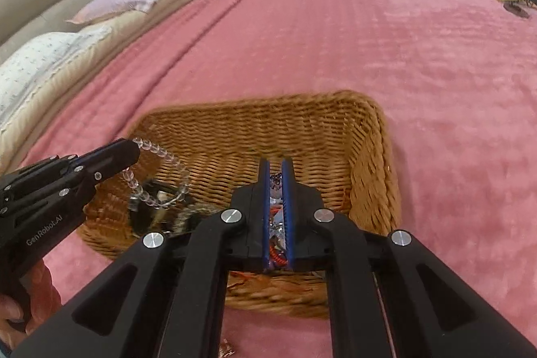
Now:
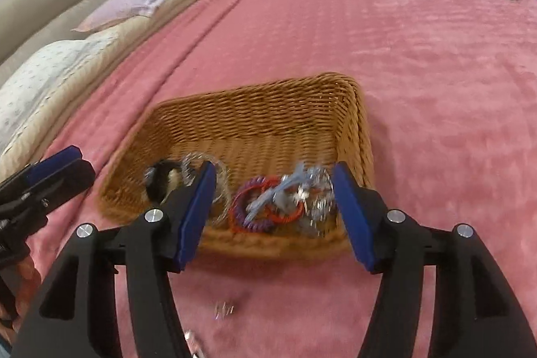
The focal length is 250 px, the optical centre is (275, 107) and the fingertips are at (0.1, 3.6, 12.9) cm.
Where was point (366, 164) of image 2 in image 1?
[393, 206]
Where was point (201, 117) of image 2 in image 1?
[196, 130]
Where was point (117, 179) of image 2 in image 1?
[101, 195]
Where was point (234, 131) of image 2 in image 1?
[232, 149]
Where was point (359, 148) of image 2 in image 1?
[385, 185]
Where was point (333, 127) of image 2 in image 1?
[346, 152]
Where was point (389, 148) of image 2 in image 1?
[407, 177]
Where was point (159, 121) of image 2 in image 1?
[149, 130]
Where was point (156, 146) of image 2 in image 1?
[144, 159]
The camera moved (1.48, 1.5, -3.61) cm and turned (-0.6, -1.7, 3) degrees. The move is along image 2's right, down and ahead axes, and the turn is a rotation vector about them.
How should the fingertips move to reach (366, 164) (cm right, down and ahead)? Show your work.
Same point in image 1: (393, 206)
Lens distortion: too large to triangulate
Estimated depth: about 16.8 cm
Right of the camera: about 6.5 cm
Down from the camera: about 4.1 cm
Offset = (right, down, depth) - fingertips = (6.5, 4.1, 16.8) - (0.1, 3.6, 12.9) = (6.4, 0.5, 3.9) cm
Between the fingers? no
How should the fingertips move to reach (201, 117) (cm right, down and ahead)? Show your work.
Same point in image 1: (196, 130)
Lens distortion: small
Corrected for the turn = (196, 130) rotated by (0.6, 1.7, -3) degrees = (205, 131)
Shift in y = 131 - 117 = 14 px
Pixels from centre = 131 - 107 = 24 px
Depth = (focal length * move down - pixels from centre * move ahead) / shift = (250 * 1.5 - 24 * (-3.61)) / 14 = (375 - (-86.64)) / 14 = 461.64 / 14 = 33.0 cm
Right of the camera: about -10.1 cm
Down from the camera: about 1.4 cm
Offset = (right, down, depth) - fingertips = (-10.1, 1.4, 33.0) - (0.1, 3.6, 12.9) = (-10.2, -2.2, 20.1) cm
Between the fingers? no
